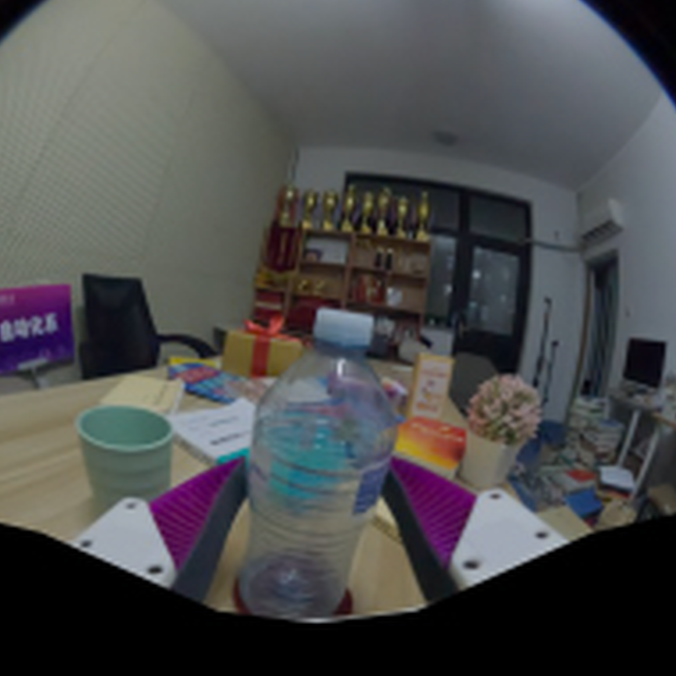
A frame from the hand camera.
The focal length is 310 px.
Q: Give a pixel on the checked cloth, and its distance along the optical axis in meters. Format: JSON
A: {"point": null, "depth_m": null}
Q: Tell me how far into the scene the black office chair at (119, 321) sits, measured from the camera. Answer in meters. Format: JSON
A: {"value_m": 1.33}
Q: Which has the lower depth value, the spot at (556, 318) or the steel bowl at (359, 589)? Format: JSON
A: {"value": null}
